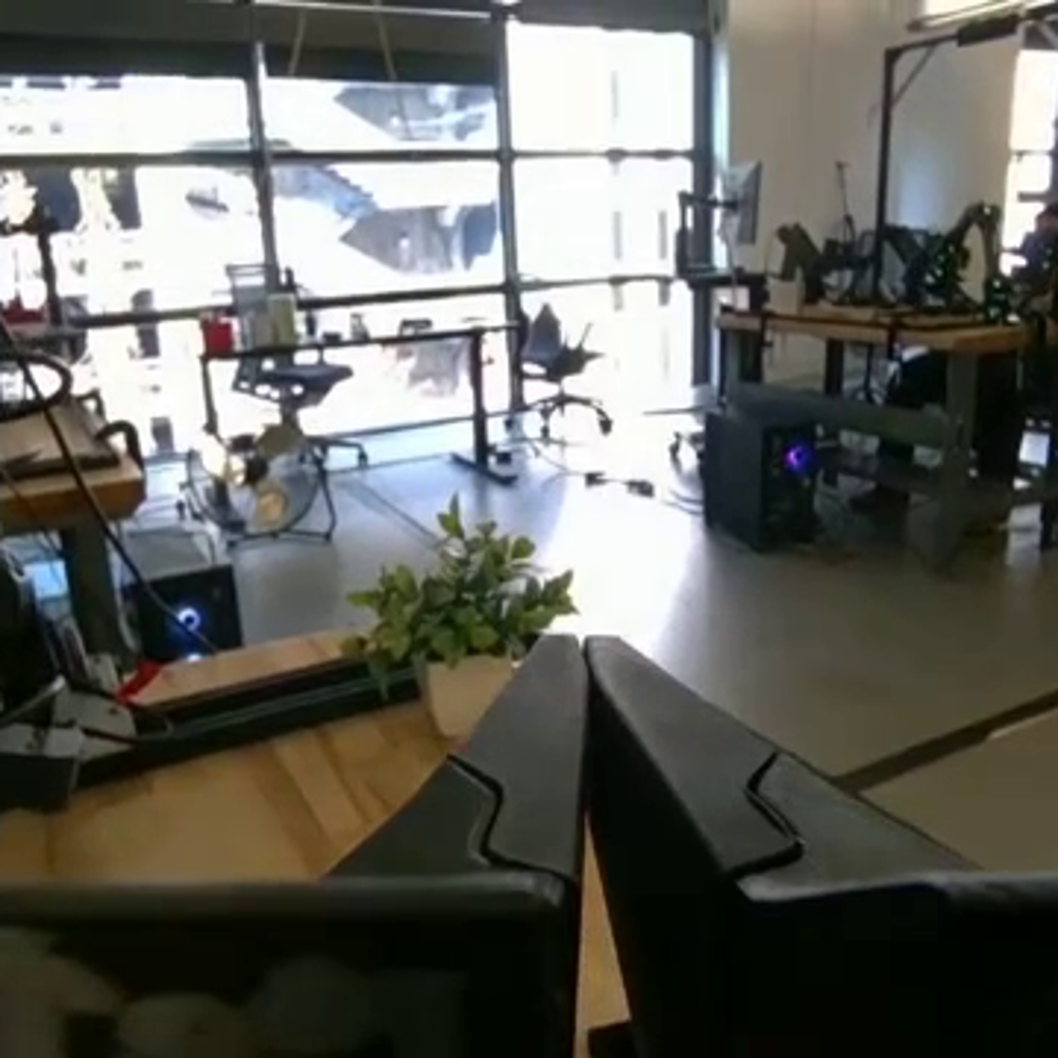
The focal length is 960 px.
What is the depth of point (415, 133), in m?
4.827
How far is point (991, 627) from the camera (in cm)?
293.4
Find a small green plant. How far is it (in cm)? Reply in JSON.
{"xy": [477, 606], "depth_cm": 70.3}
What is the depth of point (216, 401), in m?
4.291
